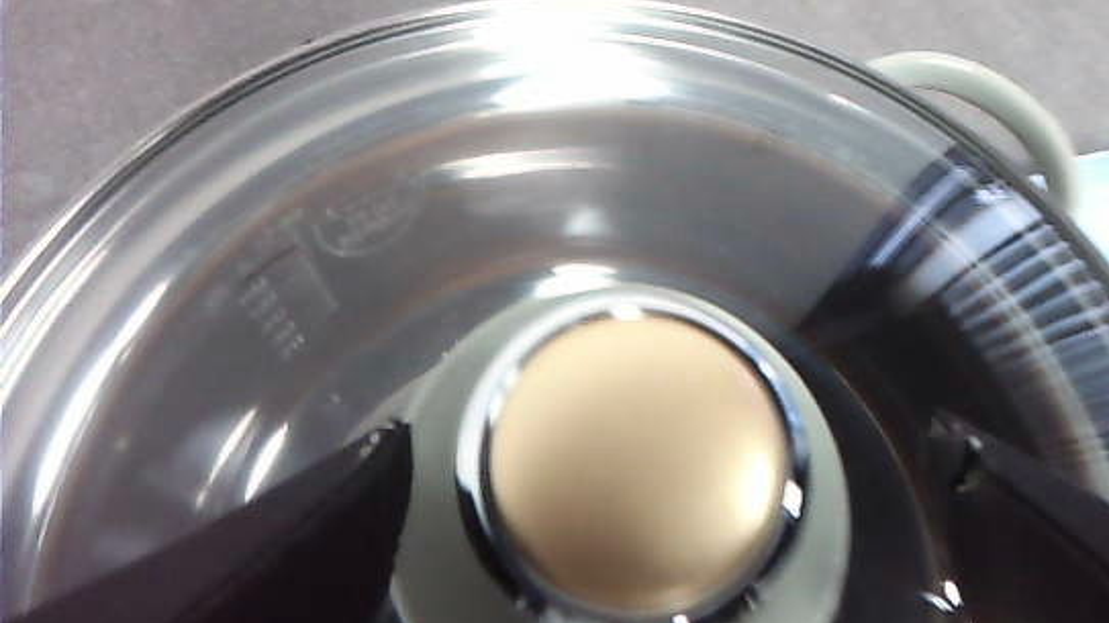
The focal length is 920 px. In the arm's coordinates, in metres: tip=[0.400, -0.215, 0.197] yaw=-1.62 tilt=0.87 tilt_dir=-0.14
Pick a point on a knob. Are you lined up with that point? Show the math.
Knob: pixel (623, 513)
Spot straight below the gripper: (668, 445)
Gap right in the image: about -0.007 m
Gap up in the image: about -0.012 m
Image right, in the arm's axes = (cos(yaw), sin(yaw)) = (cos(-1.62), sin(-1.62)) = (-0.049, -0.999)
Image up, in the arm's axes = (-sin(yaw), cos(yaw)) = (0.999, -0.049)
Move = gap right * image right + gap up * image up = -0.007 * (-0.049, -0.999) + (-0.012) * (0.999, -0.049) = (-0.012, 0.008) m
Goal = tip + move = (0.400, -0.215) + (-0.012, 0.008) = (0.388, -0.207) m
Distance to move = sqrt((-0.012)^2 + 0.008^2) = 0.014 m
Lined up (within 0.02 m)? 0.014 < 0.02, so yes
